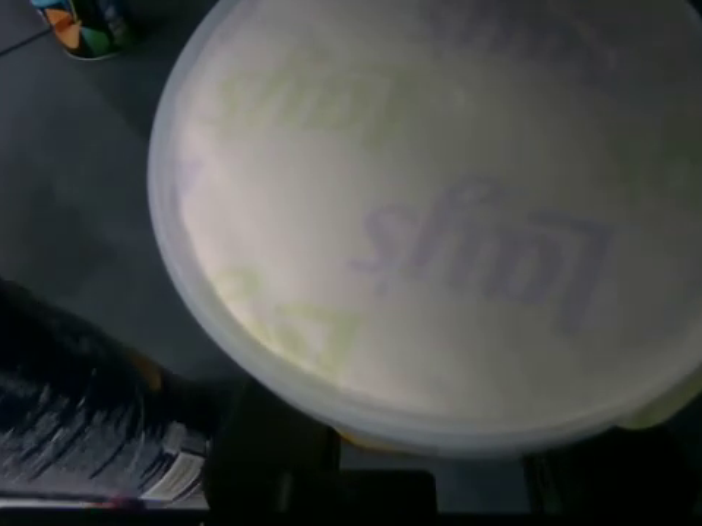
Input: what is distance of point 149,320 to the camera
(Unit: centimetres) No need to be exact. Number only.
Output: 30
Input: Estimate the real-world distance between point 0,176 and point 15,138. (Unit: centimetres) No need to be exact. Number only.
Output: 4
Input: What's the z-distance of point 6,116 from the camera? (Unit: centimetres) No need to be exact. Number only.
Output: 40
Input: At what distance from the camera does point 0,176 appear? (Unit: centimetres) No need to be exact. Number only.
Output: 36
